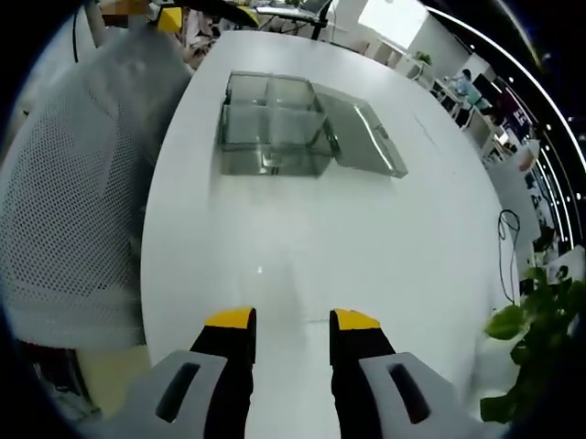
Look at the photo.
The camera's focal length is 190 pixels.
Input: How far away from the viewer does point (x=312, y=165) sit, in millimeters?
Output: About 187 mm.
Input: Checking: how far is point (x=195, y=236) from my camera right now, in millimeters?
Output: About 154 mm.
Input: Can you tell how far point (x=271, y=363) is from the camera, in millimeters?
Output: About 128 mm.
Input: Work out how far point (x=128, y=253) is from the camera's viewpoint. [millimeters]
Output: About 126 mm.
